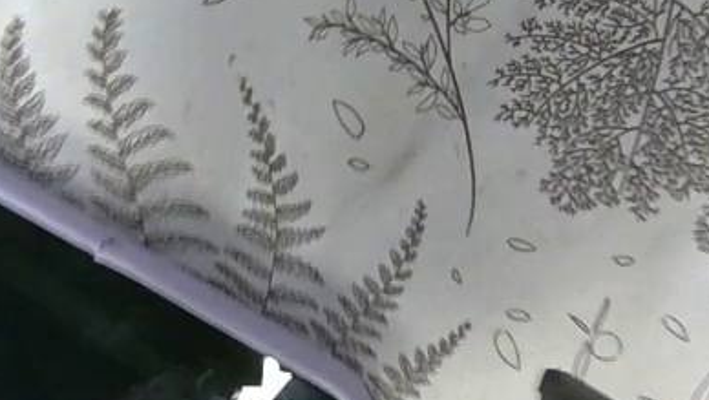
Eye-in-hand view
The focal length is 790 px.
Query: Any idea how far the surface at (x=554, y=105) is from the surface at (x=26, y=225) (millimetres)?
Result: I'd say 107 millimetres.
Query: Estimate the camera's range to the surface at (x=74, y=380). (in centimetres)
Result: The surface at (x=74, y=380) sits about 16.6 centimetres away.
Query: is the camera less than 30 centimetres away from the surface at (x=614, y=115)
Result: Yes.
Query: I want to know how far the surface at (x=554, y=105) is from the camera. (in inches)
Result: Estimated at 6.2 inches.
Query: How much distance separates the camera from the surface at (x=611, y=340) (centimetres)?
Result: About 16.6 centimetres.
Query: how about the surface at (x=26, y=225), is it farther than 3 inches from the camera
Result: Yes.
